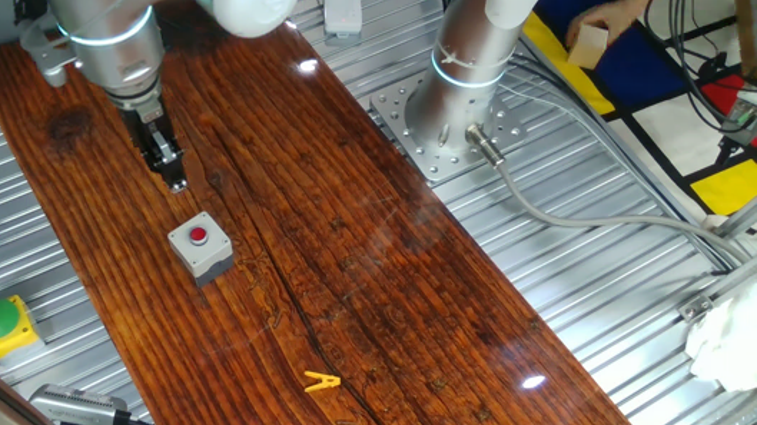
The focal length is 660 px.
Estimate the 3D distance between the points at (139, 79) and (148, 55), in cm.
3.0
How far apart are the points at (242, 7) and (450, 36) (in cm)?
52.0
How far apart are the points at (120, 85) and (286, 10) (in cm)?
21.2
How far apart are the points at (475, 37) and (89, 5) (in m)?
0.594
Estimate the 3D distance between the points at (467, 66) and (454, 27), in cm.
6.7
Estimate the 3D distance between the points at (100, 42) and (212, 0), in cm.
14.0
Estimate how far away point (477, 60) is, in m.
1.026
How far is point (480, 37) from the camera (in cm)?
98.6
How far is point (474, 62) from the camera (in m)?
1.029
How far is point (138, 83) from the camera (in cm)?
74.0
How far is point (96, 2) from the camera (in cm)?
62.8
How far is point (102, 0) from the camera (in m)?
0.629
